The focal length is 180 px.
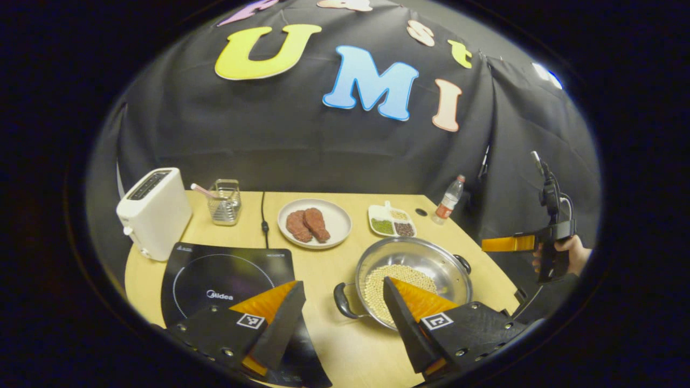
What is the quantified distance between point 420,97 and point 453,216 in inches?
35.46

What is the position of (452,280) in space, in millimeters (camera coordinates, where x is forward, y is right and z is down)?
(324, 269, 235)

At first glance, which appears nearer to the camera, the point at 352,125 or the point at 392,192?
the point at 352,125

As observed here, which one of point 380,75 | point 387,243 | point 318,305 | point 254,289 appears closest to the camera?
point 254,289

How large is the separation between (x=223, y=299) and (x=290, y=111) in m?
0.623

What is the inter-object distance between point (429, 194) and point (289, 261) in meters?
0.889

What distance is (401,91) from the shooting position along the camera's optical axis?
55.2 cm

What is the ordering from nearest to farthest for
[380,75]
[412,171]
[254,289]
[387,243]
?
[254,289], [387,243], [380,75], [412,171]

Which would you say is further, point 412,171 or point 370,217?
point 412,171

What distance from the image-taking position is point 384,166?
74.9 centimetres

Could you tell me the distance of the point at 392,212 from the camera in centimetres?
63.7

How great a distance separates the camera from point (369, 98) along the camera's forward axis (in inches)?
21.74

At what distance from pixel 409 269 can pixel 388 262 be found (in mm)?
66

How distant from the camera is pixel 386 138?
0.674 m

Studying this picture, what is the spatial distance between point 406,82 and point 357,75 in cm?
21.8

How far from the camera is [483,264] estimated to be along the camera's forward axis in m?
0.443

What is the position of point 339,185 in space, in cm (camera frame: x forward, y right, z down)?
(74.2, -2.3, -6.0)

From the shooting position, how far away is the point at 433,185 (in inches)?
35.61

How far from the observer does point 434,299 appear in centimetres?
9.4

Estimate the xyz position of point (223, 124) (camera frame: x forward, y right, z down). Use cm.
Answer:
(43.8, -42.1, -28.8)

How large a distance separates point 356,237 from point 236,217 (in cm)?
36.0

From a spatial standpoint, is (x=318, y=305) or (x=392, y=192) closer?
(x=318, y=305)

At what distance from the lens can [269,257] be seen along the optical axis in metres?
0.309
